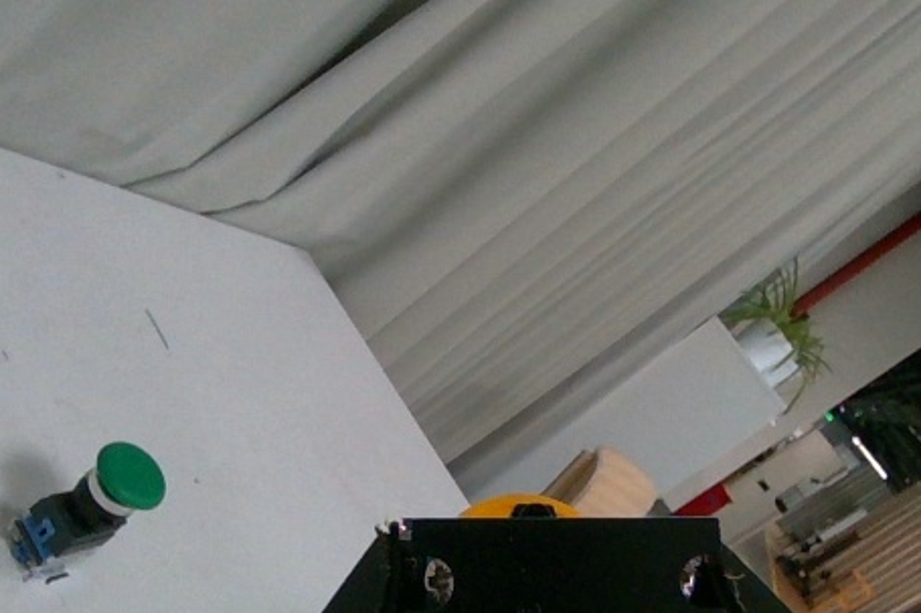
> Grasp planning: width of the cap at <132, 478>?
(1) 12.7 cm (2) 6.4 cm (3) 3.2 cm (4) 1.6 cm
(3) 3.2 cm
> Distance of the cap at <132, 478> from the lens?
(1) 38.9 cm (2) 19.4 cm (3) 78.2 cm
(1) 38.9 cm
